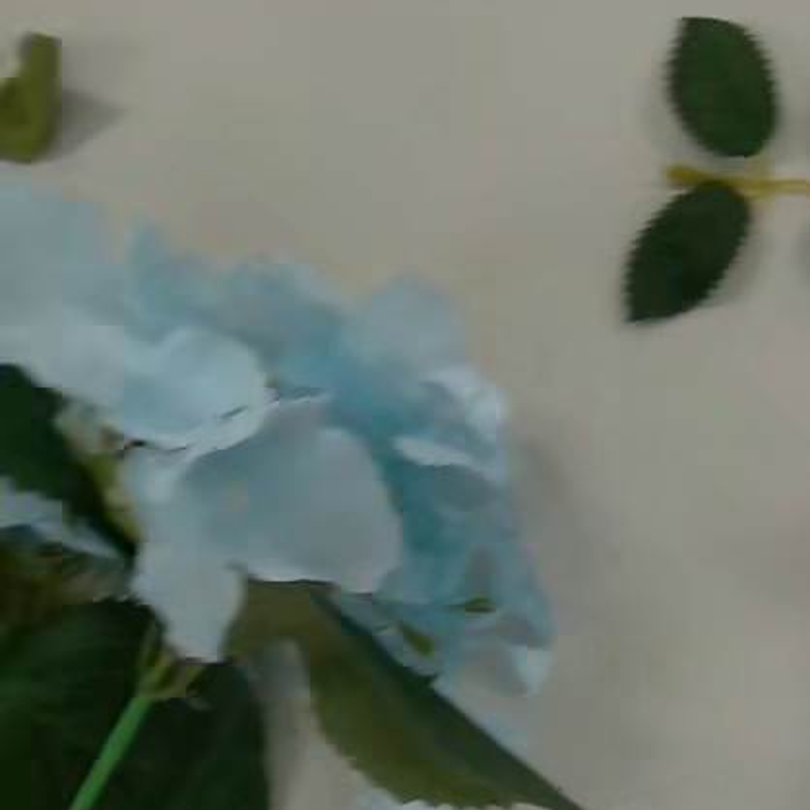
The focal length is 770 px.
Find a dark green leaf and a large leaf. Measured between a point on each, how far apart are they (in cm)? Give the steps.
Dark green leaf: pixel (686, 250), depth: about 21.9 cm
Large leaf: pixel (721, 88), depth: about 21.9 cm
Difference in the image plane: about 4.9 cm
Depth difference = 21.9 - 21.9 = 0.0 cm
Distance = sqrt(difference in the image plane^2 + depth difference^2) = sqrt(4.9^2 + 0.0^2) = 4.9 cm
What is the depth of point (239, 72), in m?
0.289
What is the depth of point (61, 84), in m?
0.320
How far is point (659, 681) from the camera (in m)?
0.208
